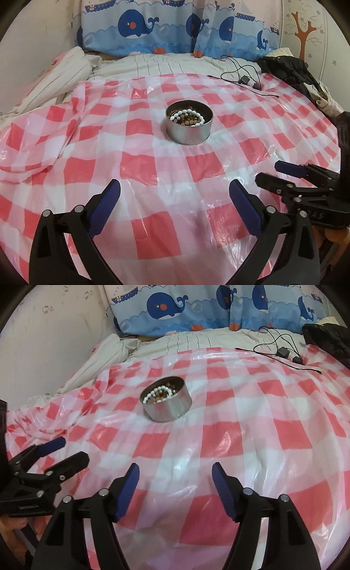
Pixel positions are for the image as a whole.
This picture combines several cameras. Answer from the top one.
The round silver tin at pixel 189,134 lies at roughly 25 cm from the camera.
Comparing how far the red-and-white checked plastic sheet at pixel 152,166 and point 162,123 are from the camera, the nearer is the red-and-white checked plastic sheet at pixel 152,166.
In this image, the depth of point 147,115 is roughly 31 cm.
